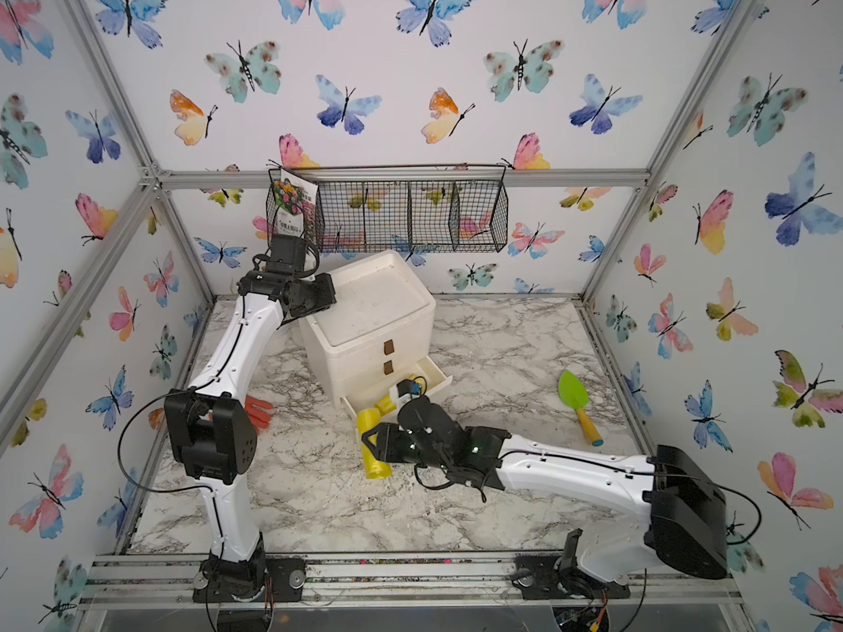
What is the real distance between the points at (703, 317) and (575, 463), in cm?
55.7
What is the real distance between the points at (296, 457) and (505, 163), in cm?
84.7
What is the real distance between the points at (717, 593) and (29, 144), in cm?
145.2
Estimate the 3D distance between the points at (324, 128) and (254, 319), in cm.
53.8
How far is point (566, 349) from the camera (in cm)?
110.7
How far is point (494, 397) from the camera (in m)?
1.010
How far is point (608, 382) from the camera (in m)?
1.055
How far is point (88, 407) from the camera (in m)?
0.779
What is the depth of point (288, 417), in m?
0.976
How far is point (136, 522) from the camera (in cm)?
84.0
